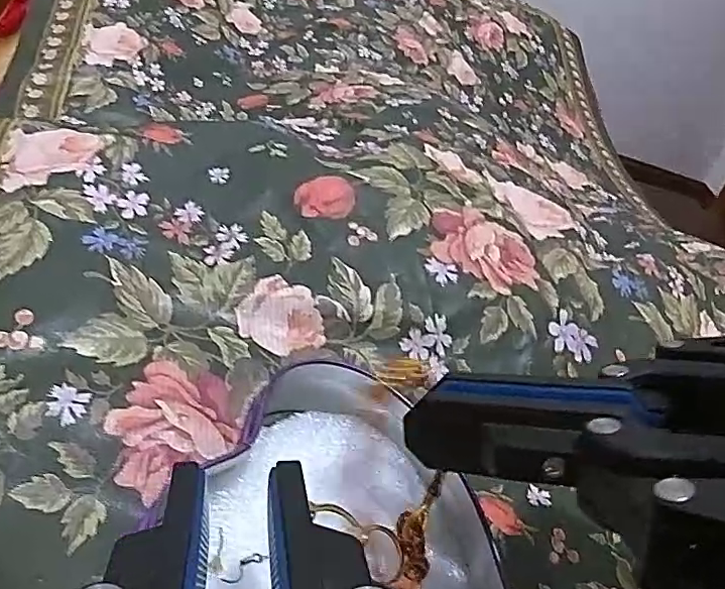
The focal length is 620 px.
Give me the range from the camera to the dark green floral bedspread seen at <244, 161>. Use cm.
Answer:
28.6 centimetres.
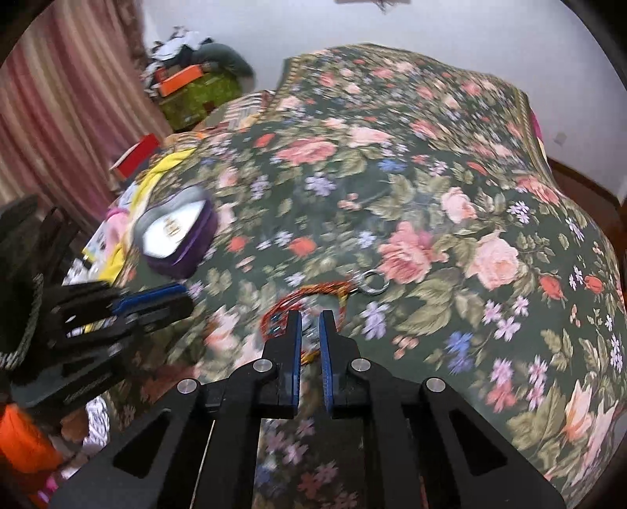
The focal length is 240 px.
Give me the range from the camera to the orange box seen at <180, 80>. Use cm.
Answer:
102.6 centimetres.
